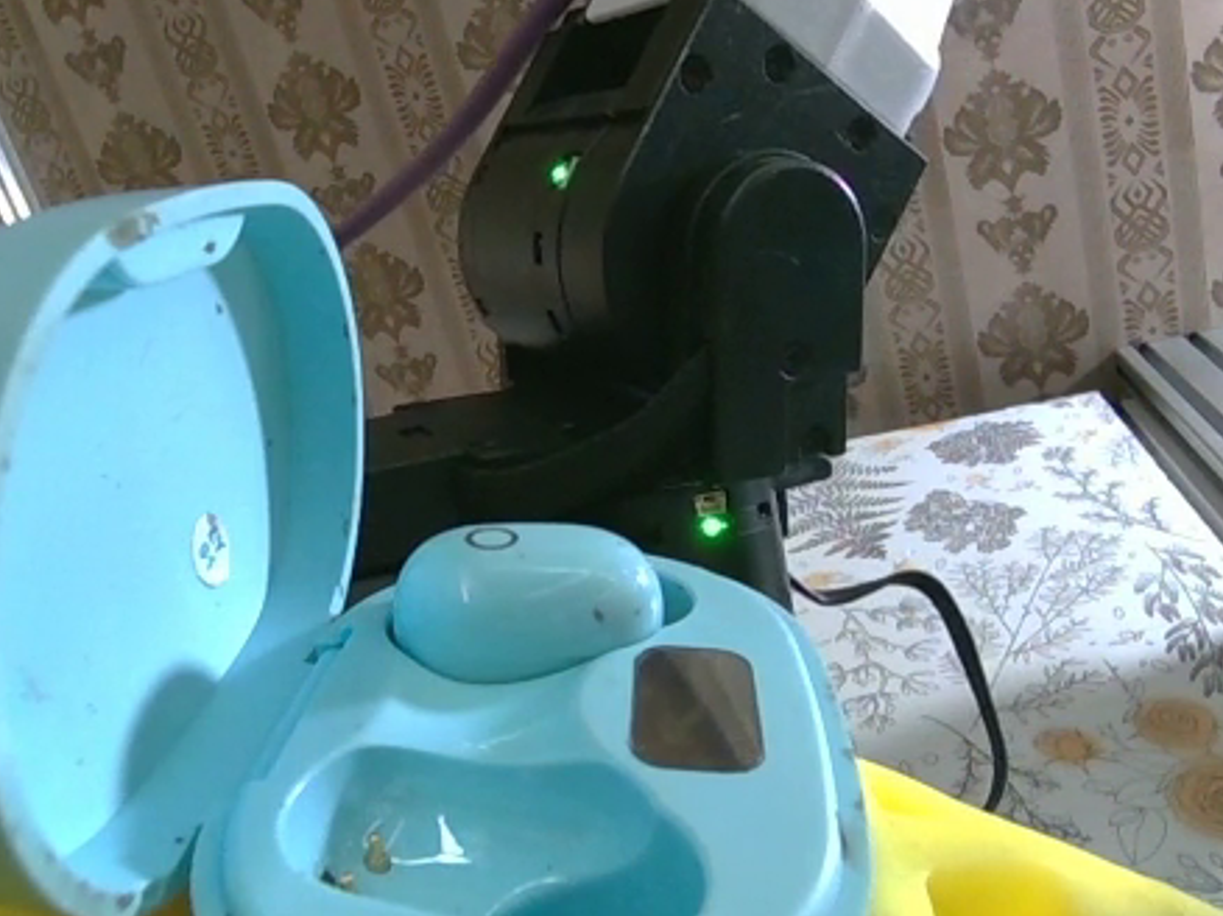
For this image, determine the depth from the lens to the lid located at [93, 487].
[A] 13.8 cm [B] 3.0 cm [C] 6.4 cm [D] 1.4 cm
[C] 6.4 cm
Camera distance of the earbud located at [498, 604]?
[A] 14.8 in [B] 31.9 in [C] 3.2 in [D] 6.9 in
[C] 3.2 in
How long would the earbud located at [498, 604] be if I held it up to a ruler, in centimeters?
2.1 cm.
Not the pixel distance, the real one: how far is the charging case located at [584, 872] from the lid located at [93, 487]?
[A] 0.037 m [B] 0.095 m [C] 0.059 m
[A] 0.037 m
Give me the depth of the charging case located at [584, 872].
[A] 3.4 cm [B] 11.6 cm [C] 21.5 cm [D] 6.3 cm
[D] 6.3 cm
